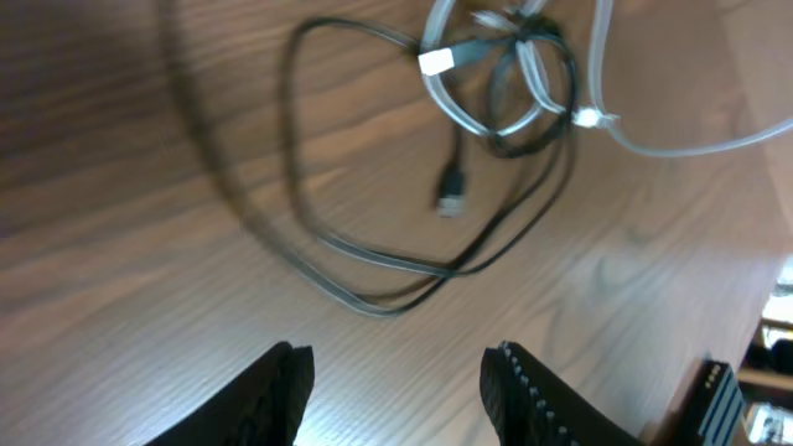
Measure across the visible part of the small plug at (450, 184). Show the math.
Real span ≈ 3.7 cm
Edge pixels: (450, 164), (450, 217)
Span in the image = 217 - 164 = 53 px
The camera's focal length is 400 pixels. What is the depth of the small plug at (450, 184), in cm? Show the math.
Depth = focal length × real span / span in the image = 400 × 3.7 / 53 = 27.9 cm
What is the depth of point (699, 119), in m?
0.502
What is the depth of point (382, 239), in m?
0.248
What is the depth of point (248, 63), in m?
0.213
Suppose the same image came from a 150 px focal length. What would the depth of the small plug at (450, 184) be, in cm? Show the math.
Depth = focal length × real span / span in the image = 150 × 3.7 / 53 = 10.5 cm
